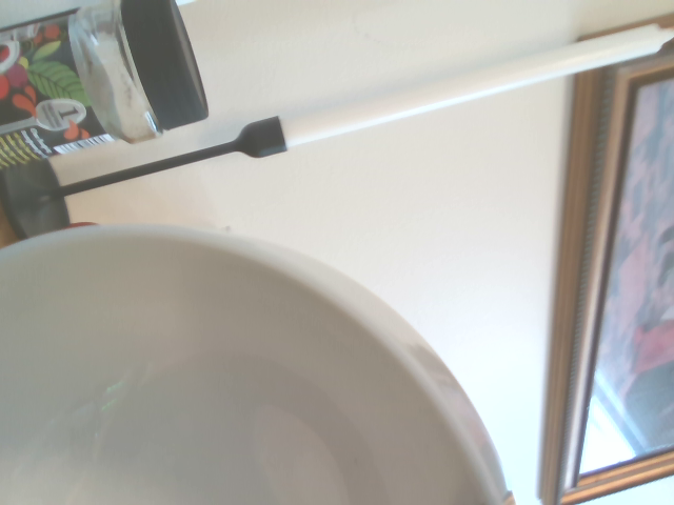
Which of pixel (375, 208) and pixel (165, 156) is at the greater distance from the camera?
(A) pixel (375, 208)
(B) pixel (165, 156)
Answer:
A
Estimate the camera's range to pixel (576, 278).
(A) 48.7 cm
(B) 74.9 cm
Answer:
B
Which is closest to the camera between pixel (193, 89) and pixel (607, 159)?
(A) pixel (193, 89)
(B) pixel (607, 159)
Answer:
A
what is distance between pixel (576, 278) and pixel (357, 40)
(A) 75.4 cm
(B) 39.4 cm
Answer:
B
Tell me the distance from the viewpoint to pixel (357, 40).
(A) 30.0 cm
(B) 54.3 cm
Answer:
B
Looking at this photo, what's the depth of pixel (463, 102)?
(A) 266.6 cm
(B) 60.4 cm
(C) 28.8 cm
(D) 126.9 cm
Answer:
B
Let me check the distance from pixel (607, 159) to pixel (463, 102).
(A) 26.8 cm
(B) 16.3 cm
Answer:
B
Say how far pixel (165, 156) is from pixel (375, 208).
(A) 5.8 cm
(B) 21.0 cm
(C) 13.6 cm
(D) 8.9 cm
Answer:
B
